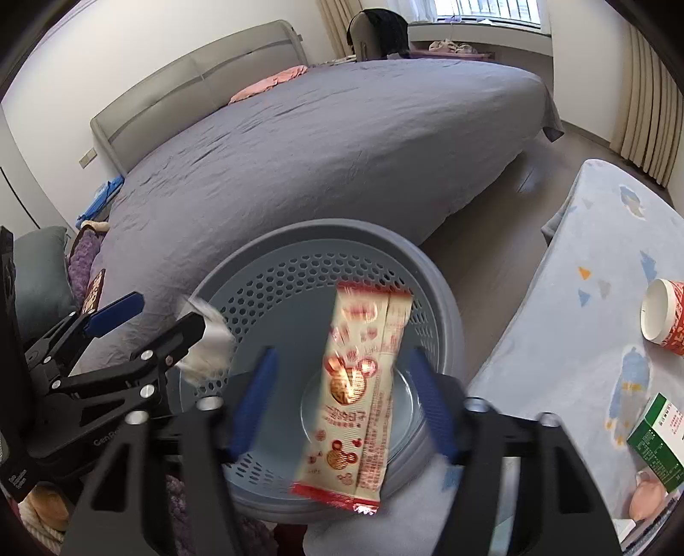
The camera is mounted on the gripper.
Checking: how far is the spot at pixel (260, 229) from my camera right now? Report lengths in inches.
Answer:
12.9 in
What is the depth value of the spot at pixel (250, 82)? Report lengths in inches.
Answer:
60.9 in
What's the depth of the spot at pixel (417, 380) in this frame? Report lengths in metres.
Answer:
0.109 m
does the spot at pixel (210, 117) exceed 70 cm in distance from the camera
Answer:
yes
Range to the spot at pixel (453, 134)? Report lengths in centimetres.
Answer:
43.9 cm
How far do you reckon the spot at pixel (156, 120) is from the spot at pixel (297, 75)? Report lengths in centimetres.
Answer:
115.4 cm
